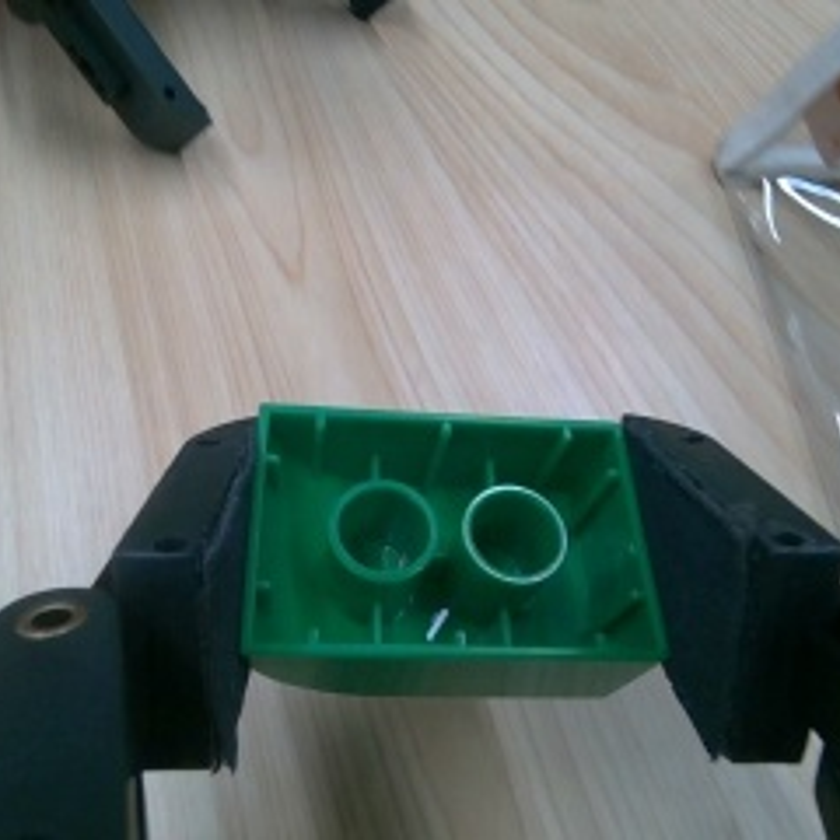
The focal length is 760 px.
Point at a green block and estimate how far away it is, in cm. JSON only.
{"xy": [449, 579], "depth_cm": 8.8}
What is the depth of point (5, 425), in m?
0.154
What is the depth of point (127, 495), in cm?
14.7
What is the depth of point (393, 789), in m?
0.122
